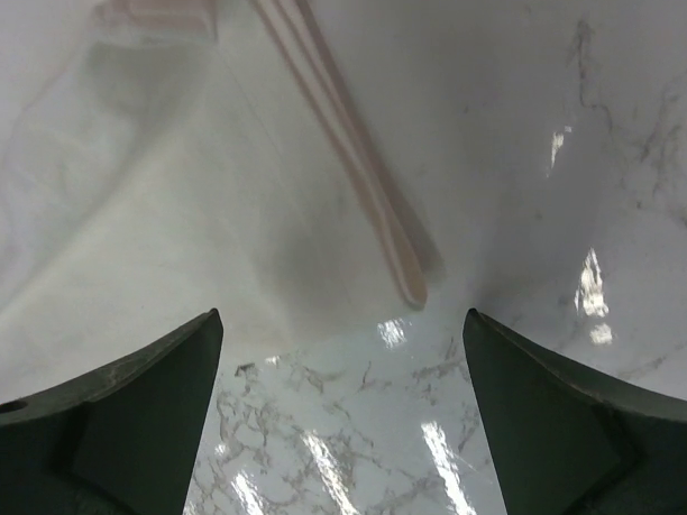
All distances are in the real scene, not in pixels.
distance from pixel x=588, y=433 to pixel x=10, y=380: 31cm
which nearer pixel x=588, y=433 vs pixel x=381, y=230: pixel x=588, y=433
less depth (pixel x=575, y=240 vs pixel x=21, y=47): pixel x=575, y=240
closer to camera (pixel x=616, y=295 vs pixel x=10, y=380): pixel x=616, y=295
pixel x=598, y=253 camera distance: 13cm
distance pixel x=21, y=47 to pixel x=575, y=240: 21cm
